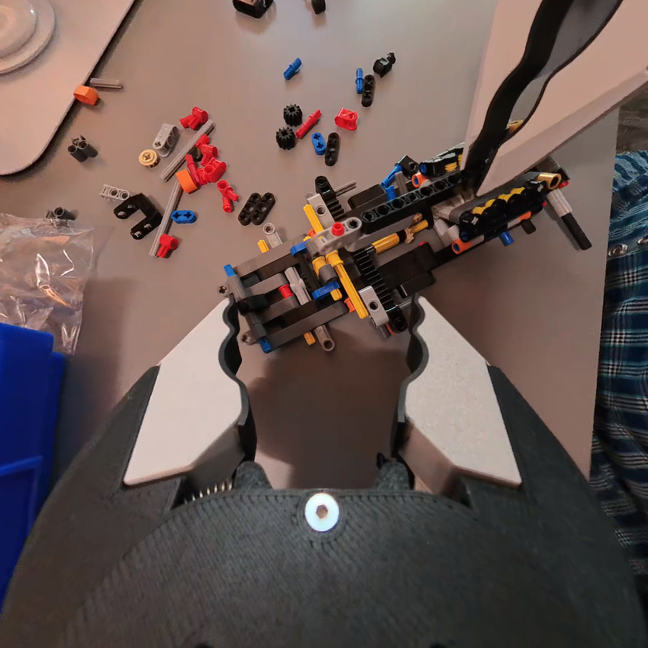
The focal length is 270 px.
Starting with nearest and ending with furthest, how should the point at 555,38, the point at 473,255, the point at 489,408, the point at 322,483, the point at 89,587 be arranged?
the point at 89,587, the point at 489,408, the point at 555,38, the point at 322,483, the point at 473,255

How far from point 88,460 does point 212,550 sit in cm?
3.9

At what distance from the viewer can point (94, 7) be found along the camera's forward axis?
222mm

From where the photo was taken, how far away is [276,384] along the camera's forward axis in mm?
163

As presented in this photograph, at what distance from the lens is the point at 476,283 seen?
0.17 metres

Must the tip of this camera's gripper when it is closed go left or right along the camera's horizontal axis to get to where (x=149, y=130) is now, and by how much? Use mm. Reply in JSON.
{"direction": "left", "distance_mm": 129}

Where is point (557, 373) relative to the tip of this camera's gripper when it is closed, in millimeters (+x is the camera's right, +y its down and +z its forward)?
(134, 44, 4)

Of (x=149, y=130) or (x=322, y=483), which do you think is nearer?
(x=322, y=483)

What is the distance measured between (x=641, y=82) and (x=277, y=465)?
0.21m

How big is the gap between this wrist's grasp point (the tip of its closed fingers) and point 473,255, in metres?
0.10

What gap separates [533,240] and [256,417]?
0.667ft

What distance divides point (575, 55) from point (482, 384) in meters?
0.12

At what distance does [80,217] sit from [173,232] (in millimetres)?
70

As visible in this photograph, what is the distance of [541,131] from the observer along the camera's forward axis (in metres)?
0.10

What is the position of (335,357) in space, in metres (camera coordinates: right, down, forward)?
(0.007, 0.020, 0.164)

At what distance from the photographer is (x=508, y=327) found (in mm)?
162

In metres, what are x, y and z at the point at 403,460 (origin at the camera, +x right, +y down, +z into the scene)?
(0.022, 0.037, 0.074)

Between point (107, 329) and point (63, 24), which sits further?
point (63, 24)

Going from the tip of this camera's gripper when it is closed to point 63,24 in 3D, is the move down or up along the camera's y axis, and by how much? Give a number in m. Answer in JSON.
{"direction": "up", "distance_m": 0.226}

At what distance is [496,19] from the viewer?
0.10m

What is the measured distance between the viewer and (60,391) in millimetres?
168

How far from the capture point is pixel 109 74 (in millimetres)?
213

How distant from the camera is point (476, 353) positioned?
3.63 inches

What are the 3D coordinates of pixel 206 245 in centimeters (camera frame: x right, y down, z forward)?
(-7.9, -5.3, 18.2)

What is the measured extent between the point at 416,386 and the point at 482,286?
0.12m

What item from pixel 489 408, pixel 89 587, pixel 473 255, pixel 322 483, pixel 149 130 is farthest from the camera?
pixel 149 130
